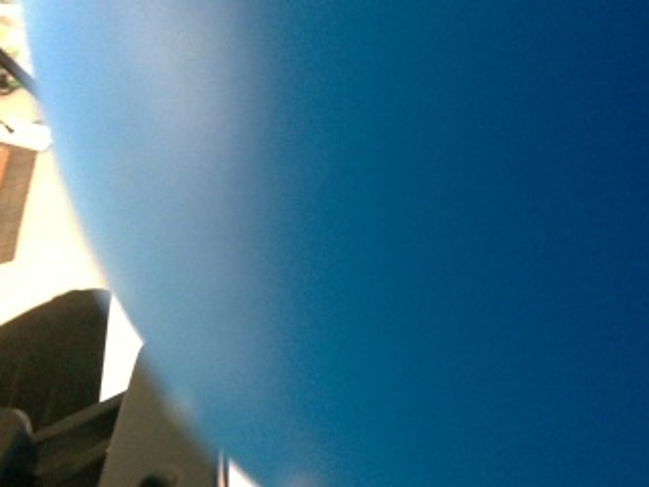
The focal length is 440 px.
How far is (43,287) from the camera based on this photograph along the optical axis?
3.789ft

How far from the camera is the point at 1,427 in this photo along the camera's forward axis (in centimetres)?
7.0

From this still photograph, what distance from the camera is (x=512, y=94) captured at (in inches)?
1.59

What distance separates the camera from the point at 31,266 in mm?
1205

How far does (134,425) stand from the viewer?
0.232 ft

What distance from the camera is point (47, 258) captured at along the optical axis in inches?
47.76

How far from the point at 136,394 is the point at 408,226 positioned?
0.06 metres

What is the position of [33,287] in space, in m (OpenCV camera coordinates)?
(-0.734, 0.110, 1.161)

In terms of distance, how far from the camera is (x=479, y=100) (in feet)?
0.14

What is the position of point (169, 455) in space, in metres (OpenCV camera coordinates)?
(-0.023, 0.031, 0.066)

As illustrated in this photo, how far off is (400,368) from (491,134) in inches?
1.08

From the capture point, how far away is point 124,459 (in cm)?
6.6

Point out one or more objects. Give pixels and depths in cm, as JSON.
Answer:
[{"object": "bottle", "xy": [453, 232], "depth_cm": 4.5}]

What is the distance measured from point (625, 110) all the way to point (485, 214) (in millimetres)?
15
